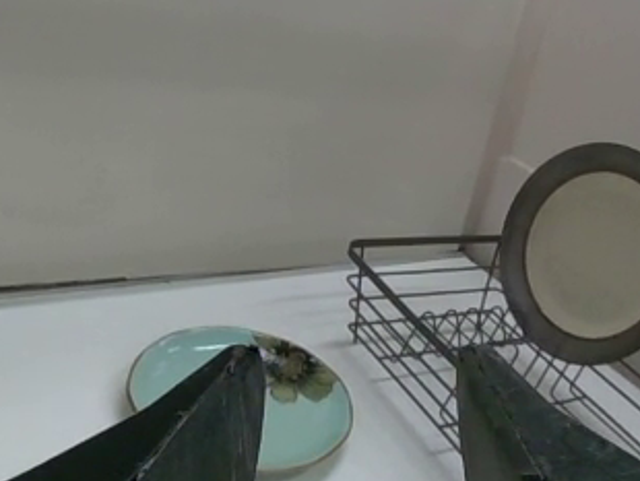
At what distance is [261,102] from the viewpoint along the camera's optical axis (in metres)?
0.902

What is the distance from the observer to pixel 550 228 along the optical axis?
0.826 meters

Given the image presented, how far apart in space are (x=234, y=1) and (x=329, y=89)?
0.541ft

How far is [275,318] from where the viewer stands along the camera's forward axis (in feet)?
2.893

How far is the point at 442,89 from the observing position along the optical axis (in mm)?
1043

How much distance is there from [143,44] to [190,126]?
0.104 meters

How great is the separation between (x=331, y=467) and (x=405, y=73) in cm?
51.6

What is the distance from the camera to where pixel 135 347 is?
2.539 ft

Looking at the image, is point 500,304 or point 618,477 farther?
point 500,304

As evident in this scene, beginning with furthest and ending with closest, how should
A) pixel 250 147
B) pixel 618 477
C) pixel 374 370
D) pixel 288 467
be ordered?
pixel 250 147 → pixel 374 370 → pixel 288 467 → pixel 618 477

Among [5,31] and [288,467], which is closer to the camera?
[288,467]

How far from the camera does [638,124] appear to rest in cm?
96.0

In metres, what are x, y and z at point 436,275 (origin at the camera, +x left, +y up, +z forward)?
(-0.159, -0.048, 1.083)

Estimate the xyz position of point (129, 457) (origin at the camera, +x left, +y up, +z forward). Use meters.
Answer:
(0.021, -0.024, 0.092)

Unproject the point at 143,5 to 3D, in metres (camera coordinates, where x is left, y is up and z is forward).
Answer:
(0.164, 0.220, 0.780)

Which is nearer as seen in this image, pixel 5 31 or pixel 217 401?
pixel 217 401

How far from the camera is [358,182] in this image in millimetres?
1034

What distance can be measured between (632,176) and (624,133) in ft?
0.782

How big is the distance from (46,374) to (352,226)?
46.9 centimetres

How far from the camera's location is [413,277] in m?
1.059

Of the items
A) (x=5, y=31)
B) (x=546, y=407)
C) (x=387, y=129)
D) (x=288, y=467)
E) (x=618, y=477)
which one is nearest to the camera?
(x=618, y=477)

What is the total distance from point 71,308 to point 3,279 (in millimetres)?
81

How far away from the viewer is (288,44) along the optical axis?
88.7 cm
